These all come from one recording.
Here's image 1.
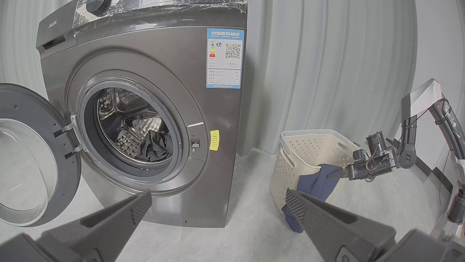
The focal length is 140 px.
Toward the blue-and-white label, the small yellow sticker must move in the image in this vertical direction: up.
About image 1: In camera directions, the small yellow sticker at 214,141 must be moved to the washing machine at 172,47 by 7.6 cm left, 17.7 cm up and 8.6 cm back.
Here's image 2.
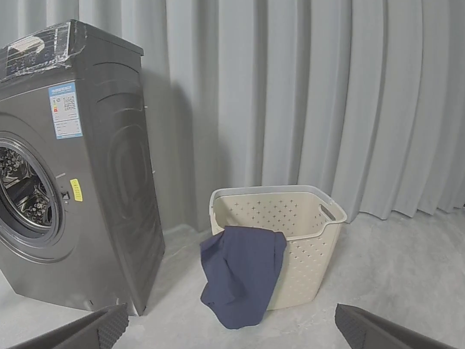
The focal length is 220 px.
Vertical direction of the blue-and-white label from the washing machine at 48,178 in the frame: up
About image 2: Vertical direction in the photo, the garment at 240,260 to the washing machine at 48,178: up.
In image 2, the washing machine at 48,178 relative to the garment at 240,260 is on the left.
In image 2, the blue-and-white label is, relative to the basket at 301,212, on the left.
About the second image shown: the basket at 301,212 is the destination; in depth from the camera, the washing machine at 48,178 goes farther
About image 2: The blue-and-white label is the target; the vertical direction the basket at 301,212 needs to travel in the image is up.
